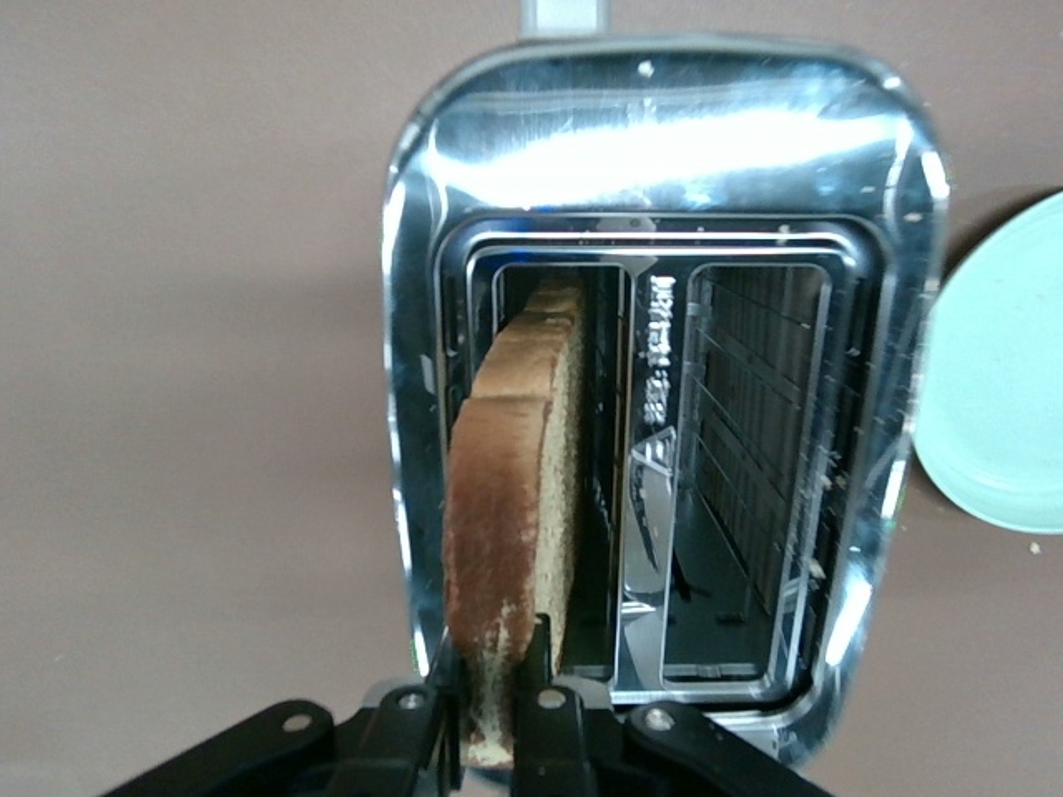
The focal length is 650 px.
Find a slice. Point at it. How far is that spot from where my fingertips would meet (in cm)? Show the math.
Where the fingertips would meet: pixel (496, 648), depth ≈ 16.4 cm
Slice: pixel (515, 482), depth ≈ 13.5 cm
Ahead = object depth − fingertip depth = 13.5 − 16.4 = -2.9 cm
Right of the fingertips ≈ 0.6 cm
Down from the fingertips ≈ -4.6 cm
Total distance = √(ahead² + right² + down²) = √((-2.9)² + 0.6² + (-4.6)²) = 5.5 cm
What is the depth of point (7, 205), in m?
0.334
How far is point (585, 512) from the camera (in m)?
0.215
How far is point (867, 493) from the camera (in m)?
0.189
